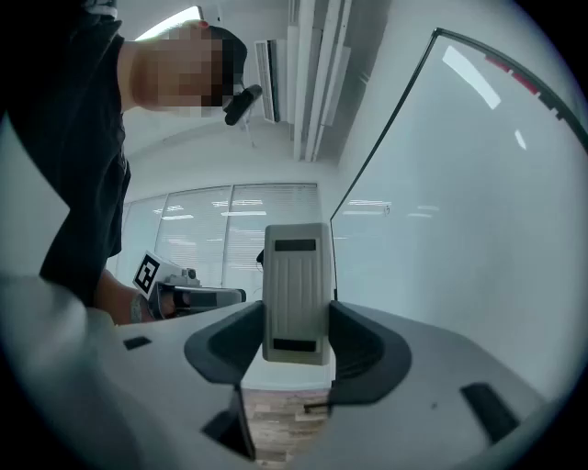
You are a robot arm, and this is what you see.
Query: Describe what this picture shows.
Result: A gripper holds a pale ribbed block with dark strips in a bright room, with a person in dark clothes on the left and a large whiteboard on the right.
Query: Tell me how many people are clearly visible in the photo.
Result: There is one person clearly visible.
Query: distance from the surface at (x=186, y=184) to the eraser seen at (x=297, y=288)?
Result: About 2.5m.
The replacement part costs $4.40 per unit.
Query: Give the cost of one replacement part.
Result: $4.40 per unit
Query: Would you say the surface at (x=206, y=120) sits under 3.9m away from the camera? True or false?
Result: True.
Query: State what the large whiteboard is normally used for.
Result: It is normally used for writing and drawing with erasable markers.
